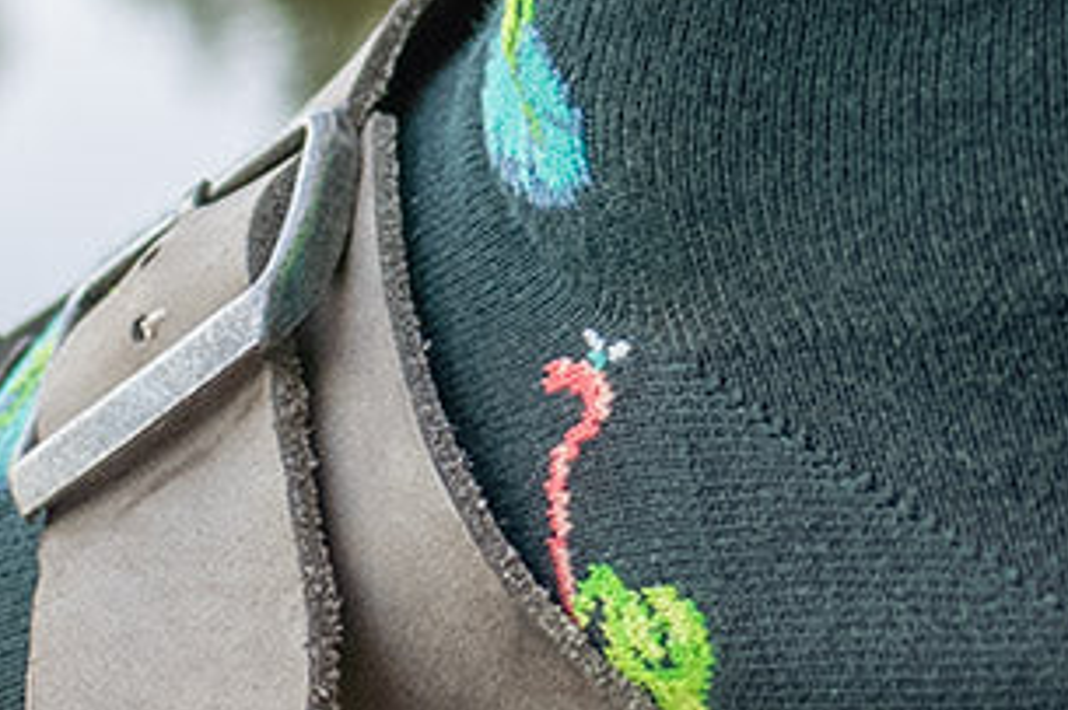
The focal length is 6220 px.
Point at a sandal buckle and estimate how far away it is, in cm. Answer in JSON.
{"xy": [222, 327], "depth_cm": 53.6}
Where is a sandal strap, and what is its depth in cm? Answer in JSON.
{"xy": [201, 463], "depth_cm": 53.4}
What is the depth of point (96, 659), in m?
0.532
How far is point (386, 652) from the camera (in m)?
0.525
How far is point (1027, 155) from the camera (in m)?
0.520
